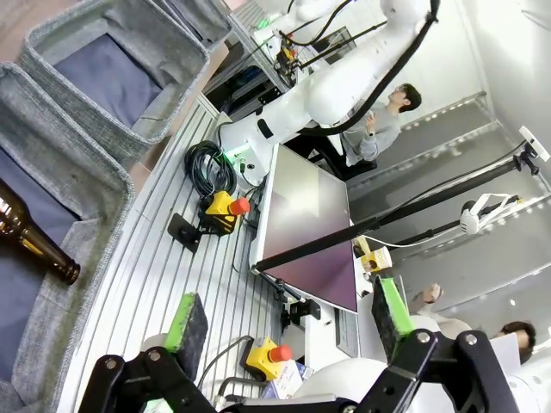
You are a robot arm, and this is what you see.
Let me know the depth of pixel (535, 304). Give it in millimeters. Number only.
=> 1815
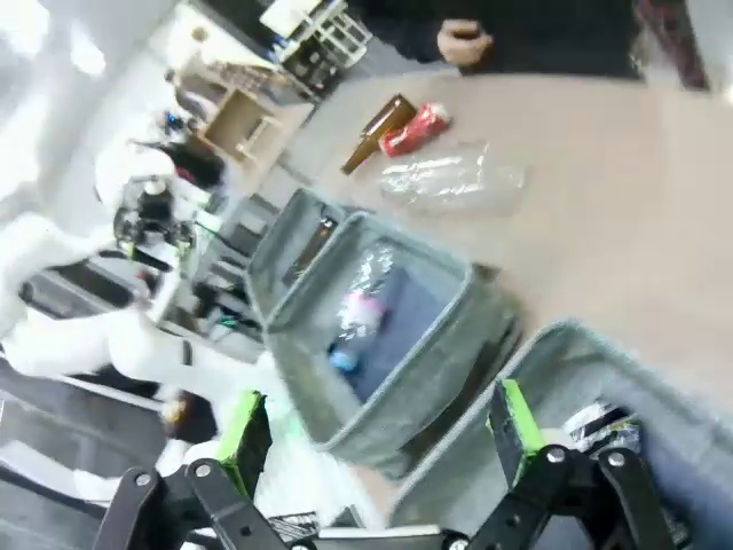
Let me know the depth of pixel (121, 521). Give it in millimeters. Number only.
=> 76
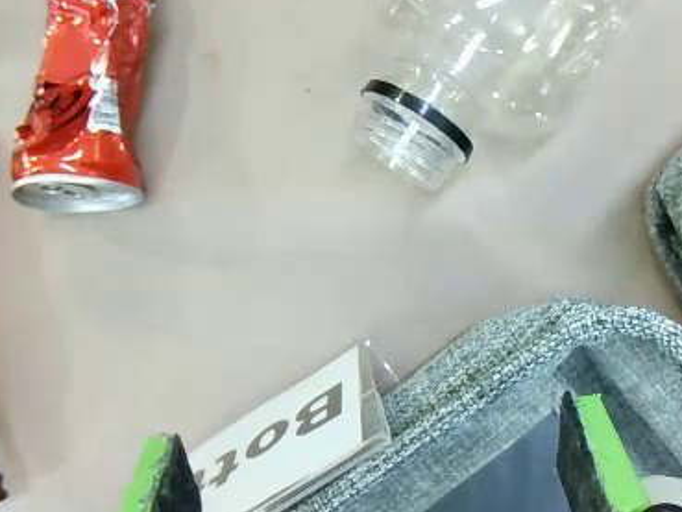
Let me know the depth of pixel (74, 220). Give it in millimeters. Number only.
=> 277
